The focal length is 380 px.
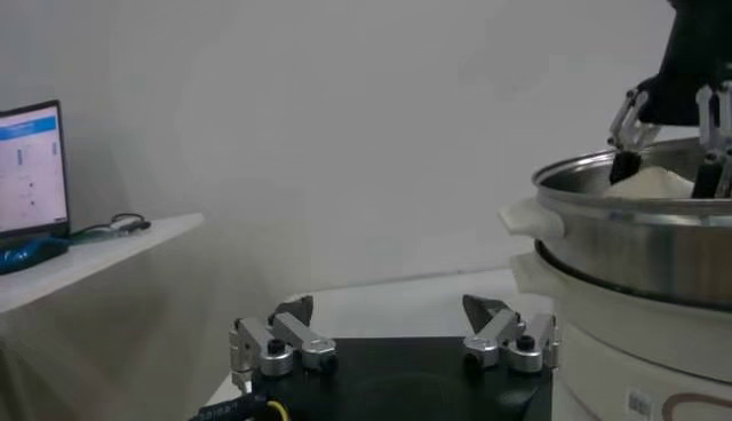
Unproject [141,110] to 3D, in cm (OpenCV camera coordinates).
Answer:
(-45.0, -20.4, 73.4)

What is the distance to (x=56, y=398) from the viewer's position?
92.2 cm

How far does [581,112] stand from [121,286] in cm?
99.2

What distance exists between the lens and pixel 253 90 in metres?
0.699

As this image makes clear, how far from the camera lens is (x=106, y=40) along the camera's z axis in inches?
28.03

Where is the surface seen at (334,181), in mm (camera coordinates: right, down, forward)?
(-67, -62, 719)

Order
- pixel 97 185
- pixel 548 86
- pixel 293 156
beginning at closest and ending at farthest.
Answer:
1. pixel 548 86
2. pixel 293 156
3. pixel 97 185

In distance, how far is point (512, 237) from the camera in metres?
0.702

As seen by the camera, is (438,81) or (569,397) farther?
(438,81)

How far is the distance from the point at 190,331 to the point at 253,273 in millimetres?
214

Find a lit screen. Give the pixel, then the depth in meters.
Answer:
(29, 160), 0.686 meters

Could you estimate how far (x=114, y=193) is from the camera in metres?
0.781

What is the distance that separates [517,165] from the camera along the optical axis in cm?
67.2

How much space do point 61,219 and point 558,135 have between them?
0.899 meters

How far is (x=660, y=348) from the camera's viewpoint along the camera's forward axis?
26.9cm

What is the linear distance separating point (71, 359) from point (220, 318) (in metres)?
0.414

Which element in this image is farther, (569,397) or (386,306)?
(386,306)

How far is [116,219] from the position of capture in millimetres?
649
